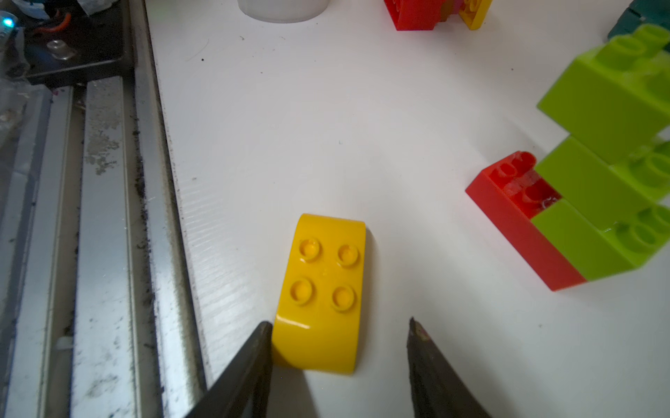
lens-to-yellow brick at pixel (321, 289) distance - 0.094 m.
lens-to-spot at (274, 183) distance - 0.139 m.
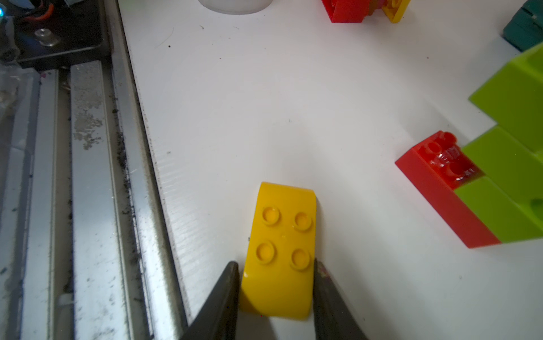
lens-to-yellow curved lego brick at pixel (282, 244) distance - 0.092 m.
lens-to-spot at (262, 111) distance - 0.155 m.
